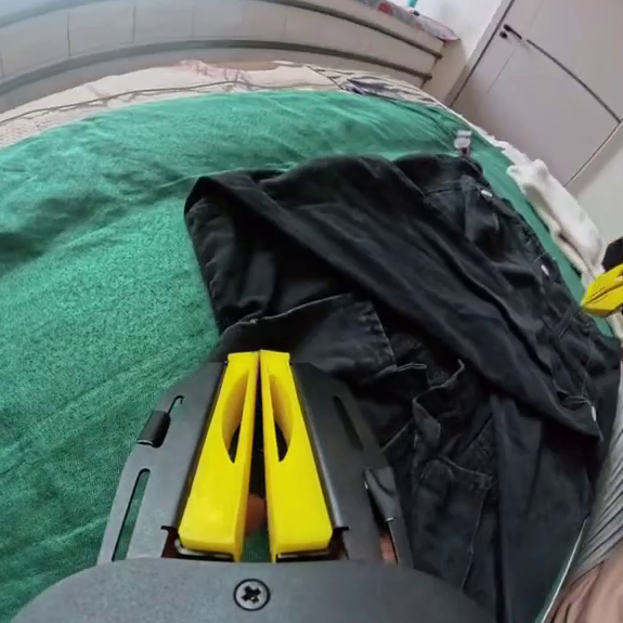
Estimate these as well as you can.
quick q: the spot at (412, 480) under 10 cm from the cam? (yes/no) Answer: No
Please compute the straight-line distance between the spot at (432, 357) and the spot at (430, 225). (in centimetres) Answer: 17
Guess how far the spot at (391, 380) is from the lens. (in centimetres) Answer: 22
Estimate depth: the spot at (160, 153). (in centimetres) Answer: 26
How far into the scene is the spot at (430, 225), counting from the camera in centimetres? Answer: 34
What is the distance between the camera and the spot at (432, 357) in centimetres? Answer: 25
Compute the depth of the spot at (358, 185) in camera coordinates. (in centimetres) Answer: 31
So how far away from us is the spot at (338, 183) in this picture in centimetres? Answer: 30
